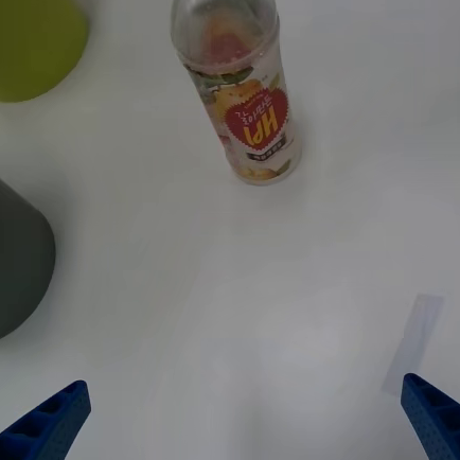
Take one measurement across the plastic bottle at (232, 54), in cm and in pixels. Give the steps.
Actual size: about 6.2 cm
Edge pixels: (181, 63), (279, 47)
Size in the image = sqrt((279 - 181)^2 + (63 - 47)^2) = 99 px
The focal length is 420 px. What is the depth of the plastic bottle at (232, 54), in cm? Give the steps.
Distance from the camera = focal length * actual size / size in the image = 420 * 6.2 / 99 = 26.3 cm
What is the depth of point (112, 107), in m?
0.45
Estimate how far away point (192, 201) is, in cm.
39.7
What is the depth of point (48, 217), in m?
0.43
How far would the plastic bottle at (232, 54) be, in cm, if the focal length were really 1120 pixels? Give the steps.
Distance from the camera = focal length * actual size / size in the image = 1120 * 6.2 / 99 = 70.1 cm
